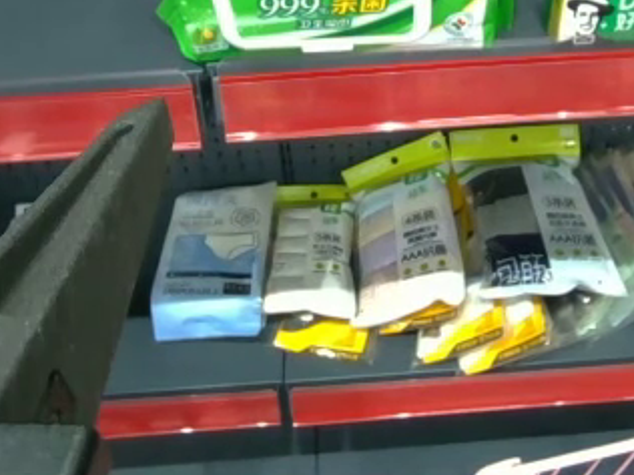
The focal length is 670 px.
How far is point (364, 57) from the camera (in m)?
0.385
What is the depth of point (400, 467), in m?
0.822
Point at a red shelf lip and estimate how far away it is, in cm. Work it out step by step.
Location: (616, 83)
Edges: (615, 51), (619, 115)
Span in the image = sqrt((619 - 615)^2 + (115 - 51)^2) = 64 px
Physical span ≈ 4.0 cm
Distance = focal length * physical span / span in the image = 670 * 4.0 / 64 = 41.9 cm
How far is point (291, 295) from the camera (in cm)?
72.1
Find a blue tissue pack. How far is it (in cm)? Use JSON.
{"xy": [205, 293], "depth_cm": 71.7}
